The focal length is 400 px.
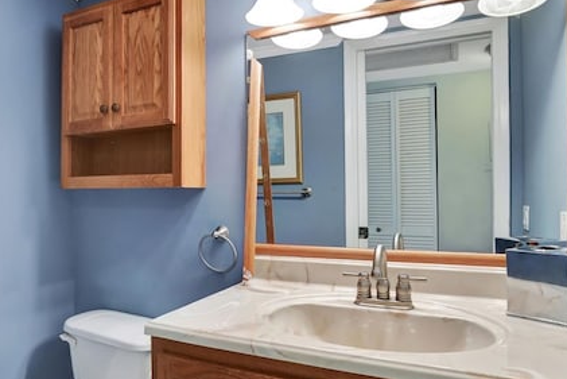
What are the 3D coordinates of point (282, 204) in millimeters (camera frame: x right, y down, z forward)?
(-11, 56, 1558)

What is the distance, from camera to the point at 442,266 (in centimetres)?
133

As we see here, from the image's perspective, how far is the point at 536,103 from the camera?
1.27 metres

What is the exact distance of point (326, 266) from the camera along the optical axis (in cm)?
146

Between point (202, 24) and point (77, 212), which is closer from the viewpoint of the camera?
point (202, 24)

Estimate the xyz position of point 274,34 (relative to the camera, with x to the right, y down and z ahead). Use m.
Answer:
(-0.04, -0.60, 1.55)

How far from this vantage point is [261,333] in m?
0.97

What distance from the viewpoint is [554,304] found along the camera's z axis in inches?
41.4

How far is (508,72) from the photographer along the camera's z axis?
1275 mm

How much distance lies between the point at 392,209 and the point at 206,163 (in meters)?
0.78

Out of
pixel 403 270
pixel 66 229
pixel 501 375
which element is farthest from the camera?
pixel 66 229

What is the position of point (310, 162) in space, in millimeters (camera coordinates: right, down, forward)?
(96, -102, 1517)

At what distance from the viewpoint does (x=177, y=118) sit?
60.3 inches

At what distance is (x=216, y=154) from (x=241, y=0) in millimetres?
643

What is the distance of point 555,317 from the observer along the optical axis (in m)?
1.05

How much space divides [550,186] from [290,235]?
2.74 ft

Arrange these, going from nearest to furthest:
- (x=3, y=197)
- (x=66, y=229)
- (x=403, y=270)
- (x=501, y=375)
(x=501, y=375), (x=403, y=270), (x=3, y=197), (x=66, y=229)

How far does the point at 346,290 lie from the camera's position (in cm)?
140

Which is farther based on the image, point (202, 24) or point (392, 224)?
point (202, 24)

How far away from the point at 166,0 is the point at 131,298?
52.7 inches

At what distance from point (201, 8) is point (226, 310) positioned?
4.04 feet

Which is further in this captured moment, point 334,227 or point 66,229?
point 66,229

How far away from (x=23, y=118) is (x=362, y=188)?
60.3 inches
